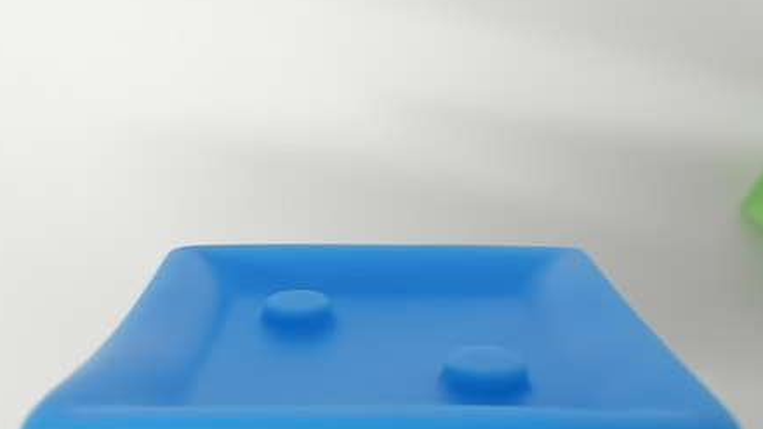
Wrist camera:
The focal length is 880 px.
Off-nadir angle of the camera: 12 degrees
